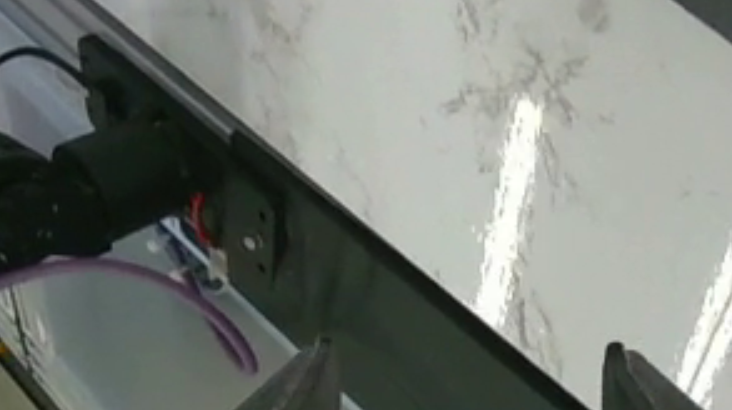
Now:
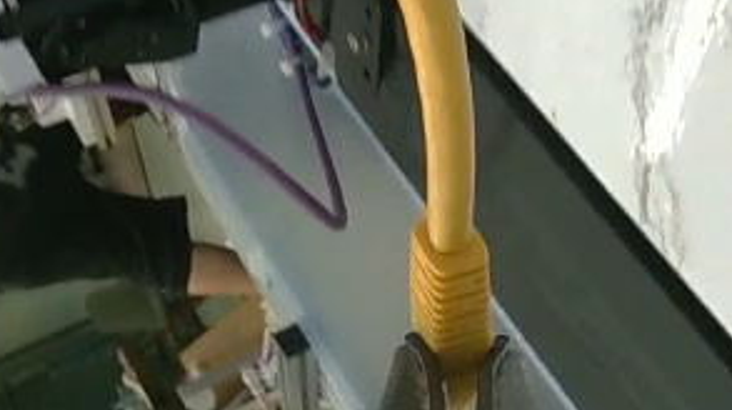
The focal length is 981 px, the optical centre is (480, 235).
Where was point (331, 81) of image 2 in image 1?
[222, 282]
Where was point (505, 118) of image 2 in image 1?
[395, 286]
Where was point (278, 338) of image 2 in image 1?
out of view
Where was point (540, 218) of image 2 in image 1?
[436, 364]
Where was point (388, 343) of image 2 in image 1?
out of view
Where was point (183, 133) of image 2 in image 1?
[48, 360]
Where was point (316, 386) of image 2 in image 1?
out of view
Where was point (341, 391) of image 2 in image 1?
out of view
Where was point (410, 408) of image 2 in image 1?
on the gripper
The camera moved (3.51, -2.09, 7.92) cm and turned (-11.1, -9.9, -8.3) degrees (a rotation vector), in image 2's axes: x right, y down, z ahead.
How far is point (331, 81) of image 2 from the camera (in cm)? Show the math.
Match in image 1: (222, 282)
Lens distortion: small
Without the rotation = (222, 282) rotated by (11.1, 9.9, 8.3) degrees = (405, 67)
Shift in x = 405 - 331 = 74 px
Pixels from centre = 405 - 480 = -75 px
Depth = (focal length * move right - pixels from centre * move ahead) / shift = (981 * 3.51 - (-75) * 7.92) / 74 = (3443.31 - (-594)) / 74 = 4037.31 / 74 = 54.6 cm
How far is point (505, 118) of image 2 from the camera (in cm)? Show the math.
Match in image 1: (395, 286)
Lens distortion: small
Without the rotation = (395, 286) rotated by (11.1, 9.9, 8.3) degrees = (572, 95)
Shift in x = 572 - 505 = 67 px
Pixels from centre = 572 - 480 = 92 px
Depth = (focal length * move right - pixels from centre * move ahead) / shift = (981 * 3.51 - 92 * 7.92) / 67 = (3443.31 - 728.64) / 67 = 2714.67 / 67 = 40.5 cm
